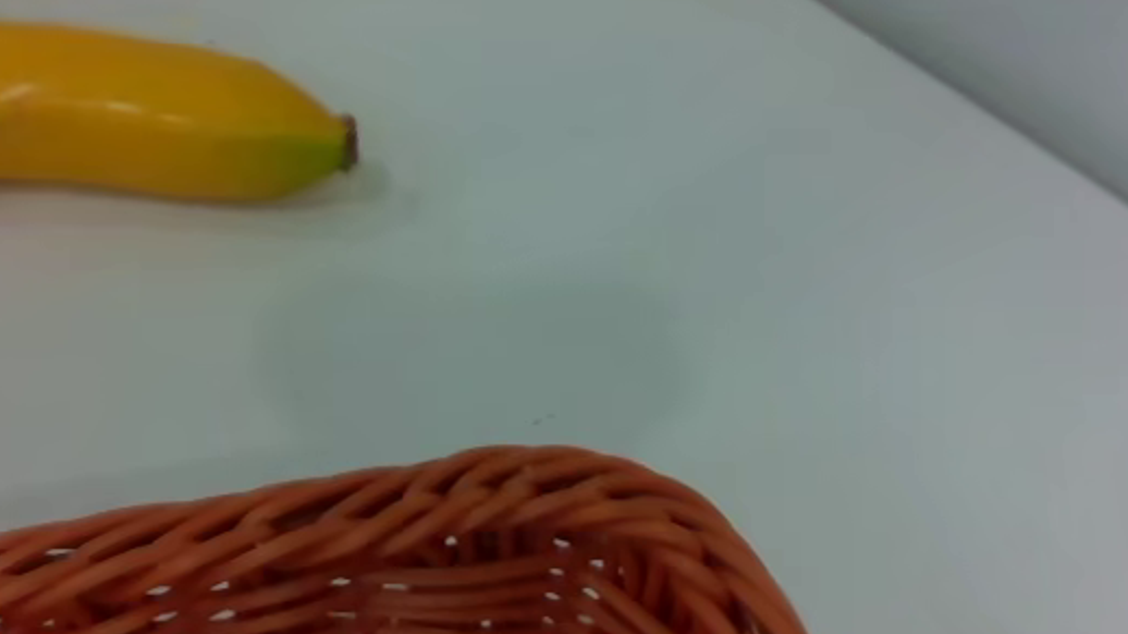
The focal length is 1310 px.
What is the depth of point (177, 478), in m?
0.279
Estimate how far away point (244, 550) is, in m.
0.172
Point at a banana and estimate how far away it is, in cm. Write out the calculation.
Location: (18, 112)
Edge pixels: (57, 26), (66, 183)
Span in pixels = √((66 - 57)² + (183 - 26)²) = 157 px
Real span ≈ 3.3 cm
Distance from the camera = focal length · real span / span in pixels = 1310 · 3.3 / 157 = 27.5 cm
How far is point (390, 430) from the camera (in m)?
0.286
